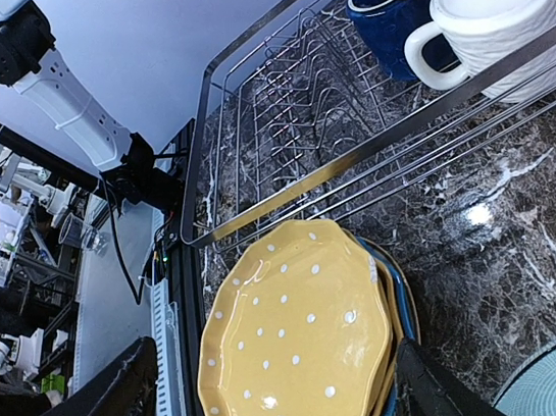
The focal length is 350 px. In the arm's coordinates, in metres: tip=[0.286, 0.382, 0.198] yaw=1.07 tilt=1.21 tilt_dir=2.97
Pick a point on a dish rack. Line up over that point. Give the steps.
Dish rack: pixel (312, 136)
Spot straight below the gripper: (445, 372)
Error right in the picture ≈ -0.098 m
Error up in the picture ≈ 0.292 m
Picture right, in the arm's axes = (cos(yaw), sin(yaw)) = (cos(1.07), sin(1.07)) = (0.480, 0.877)
Picture up, in the arm's axes = (-sin(yaw), cos(yaw)) = (-0.877, 0.480)
Move = error right × picture right + error up × picture up = -0.098 × (0.480, 0.877) + 0.292 × (-0.877, 0.480) = (-0.303, 0.054) m
New position = tip + move = (0.286, 0.382) + (-0.303, 0.054) = (-0.017, 0.436) m
Length of the move = √((-0.303)² + 0.054²) = 0.308 m
Lined up to begin with (within 0.02 m)? 0.308 ≥ 0.02, so no
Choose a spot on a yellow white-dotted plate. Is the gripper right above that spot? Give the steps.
Yellow white-dotted plate: pixel (297, 346)
Spot straight below the gripper: (445, 372)
Error right in the picture ≈ -0.085 m
Error up in the picture ≈ 0.031 m
Picture right, in the arm's axes = (cos(yaw), sin(yaw)) = (cos(1.07), sin(1.07)) = (0.480, 0.877)
Picture up, in the arm's axes = (-sin(yaw), cos(yaw)) = (-0.877, 0.480)
Move = error right × picture right + error up × picture up = -0.085 × (0.480, 0.877) + 0.031 × (-0.877, 0.480) = (-0.068, -0.060) m
New position = tip + move = (0.286, 0.382) + (-0.068, -0.060) = (0.218, 0.322) m
Length of the move = √((-0.068)² + (-0.060)²) = 0.091 m
Lined up (within 0.02 m)? 0.091 ≥ 0.02, so no
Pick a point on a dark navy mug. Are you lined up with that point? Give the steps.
Dark navy mug: pixel (385, 21)
Spot straight below the gripper: (445, 372)
Error right in the picture ≈ 0.054 m, after correcting for the viewing angle (in raw pixels, the point is left of the landing spot)
Error up in the picture ≈ 0.259 m
Picture right, in the arm's axes = (cos(yaw), sin(yaw)) = (cos(1.07), sin(1.07)) = (0.480, 0.877)
Picture up, in the arm's axes = (-sin(yaw), cos(yaw)) = (-0.877, 0.480)
Move = error right × picture right + error up × picture up = 0.054 × (0.480, 0.877) + 0.259 × (-0.877, 0.480) = (-0.201, 0.172) m
New position = tip + move = (0.286, 0.382) + (-0.201, 0.172) = (0.085, 0.554) m
Length of the move = √((-0.201)² + 0.172²) = 0.265 m
Lined up (within 0.02 m)? 0.265 ≥ 0.02, so no
